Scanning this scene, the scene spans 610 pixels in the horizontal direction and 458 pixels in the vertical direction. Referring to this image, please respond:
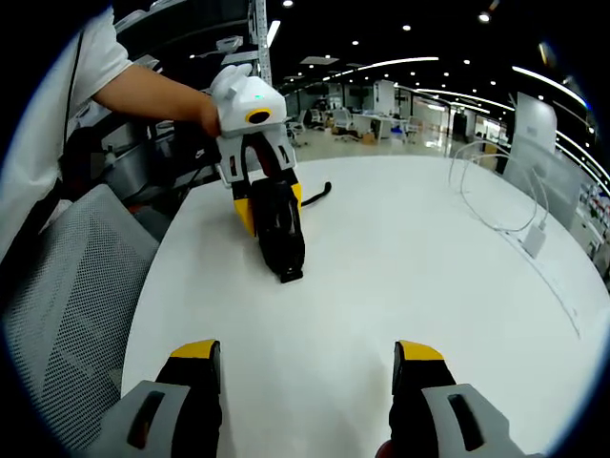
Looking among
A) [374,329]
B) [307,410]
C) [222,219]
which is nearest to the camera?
[307,410]

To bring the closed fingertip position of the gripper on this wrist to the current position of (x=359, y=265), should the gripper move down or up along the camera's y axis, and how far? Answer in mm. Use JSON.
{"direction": "up", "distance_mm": 37}

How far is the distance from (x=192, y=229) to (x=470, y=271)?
1.367ft

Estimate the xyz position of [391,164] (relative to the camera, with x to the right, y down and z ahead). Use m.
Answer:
(0.231, -0.217, 0.499)

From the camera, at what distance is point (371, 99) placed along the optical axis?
4.31m

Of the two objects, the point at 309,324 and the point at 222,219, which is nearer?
the point at 309,324

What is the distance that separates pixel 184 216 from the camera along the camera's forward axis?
1.138 feet

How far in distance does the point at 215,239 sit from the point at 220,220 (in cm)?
5.3

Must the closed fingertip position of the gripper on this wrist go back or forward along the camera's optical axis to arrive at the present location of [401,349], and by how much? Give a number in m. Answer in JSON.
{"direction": "back", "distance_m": 0.039}

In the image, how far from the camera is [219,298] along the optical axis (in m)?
0.19

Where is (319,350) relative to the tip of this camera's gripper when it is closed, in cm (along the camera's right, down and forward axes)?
(0.5, 2.4, 1.8)

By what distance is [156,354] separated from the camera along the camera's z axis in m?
0.13

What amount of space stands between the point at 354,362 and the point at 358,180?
0.35 metres

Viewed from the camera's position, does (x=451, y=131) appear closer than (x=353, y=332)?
No

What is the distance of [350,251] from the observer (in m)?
0.23

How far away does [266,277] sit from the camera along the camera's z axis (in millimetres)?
210

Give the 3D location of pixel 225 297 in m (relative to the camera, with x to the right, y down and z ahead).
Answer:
(-0.085, 0.056, 0.190)

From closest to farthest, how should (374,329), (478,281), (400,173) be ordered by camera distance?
(374,329), (478,281), (400,173)

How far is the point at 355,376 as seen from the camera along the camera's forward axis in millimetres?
124

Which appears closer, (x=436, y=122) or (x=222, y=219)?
(x=222, y=219)

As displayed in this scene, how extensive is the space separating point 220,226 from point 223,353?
0.21 metres

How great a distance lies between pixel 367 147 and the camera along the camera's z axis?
3673mm

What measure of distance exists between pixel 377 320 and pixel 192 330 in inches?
6.81

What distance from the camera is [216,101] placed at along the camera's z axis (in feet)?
0.54

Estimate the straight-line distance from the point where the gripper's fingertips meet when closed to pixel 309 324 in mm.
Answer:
39

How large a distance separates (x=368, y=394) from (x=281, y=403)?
62mm

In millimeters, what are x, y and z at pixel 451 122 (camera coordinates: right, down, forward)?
(3737, -3134, 3576)
